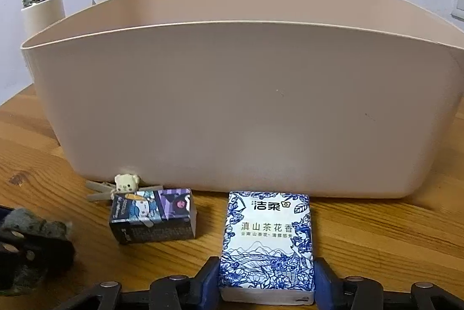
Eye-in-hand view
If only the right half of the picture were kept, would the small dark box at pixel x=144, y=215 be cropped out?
Yes
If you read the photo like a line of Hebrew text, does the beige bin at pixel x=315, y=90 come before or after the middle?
Before
